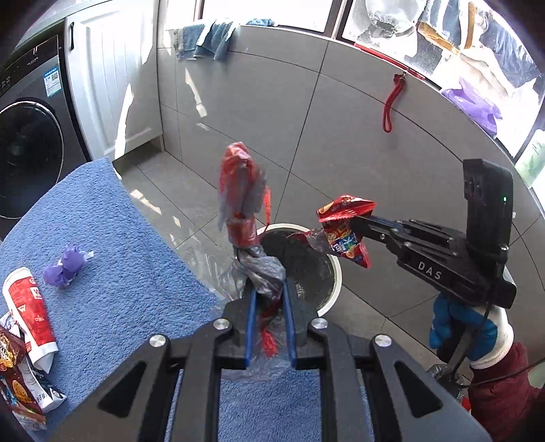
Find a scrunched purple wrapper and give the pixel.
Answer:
(67,266)

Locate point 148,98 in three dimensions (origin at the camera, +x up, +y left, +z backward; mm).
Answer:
(606, 560, -704)

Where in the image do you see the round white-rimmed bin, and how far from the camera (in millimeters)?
(332, 296), 436 millimeters

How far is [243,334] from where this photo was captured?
72 millimetres

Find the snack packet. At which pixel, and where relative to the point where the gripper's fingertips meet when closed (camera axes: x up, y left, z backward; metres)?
(344, 231), offset (0.033, -0.077, -0.073)

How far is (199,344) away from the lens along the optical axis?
0.063 meters

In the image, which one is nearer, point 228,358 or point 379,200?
point 228,358

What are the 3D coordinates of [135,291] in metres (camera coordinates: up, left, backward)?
(-0.066, 0.142, -0.181)

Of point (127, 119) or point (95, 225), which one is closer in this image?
point (95, 225)

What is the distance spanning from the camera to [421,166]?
1.089 feet

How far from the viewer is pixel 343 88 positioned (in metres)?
0.340

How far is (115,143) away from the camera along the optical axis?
720mm

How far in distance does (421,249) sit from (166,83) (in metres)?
1.015

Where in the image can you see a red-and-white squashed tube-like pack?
[30,313]

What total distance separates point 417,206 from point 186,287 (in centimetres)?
47.8

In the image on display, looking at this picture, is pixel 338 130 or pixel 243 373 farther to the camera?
pixel 338 130

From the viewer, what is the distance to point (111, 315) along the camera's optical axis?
0.160 meters

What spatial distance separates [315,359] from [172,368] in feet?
0.173

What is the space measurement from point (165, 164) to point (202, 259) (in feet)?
1.953

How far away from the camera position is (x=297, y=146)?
20.36 inches

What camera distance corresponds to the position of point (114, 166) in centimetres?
89.0
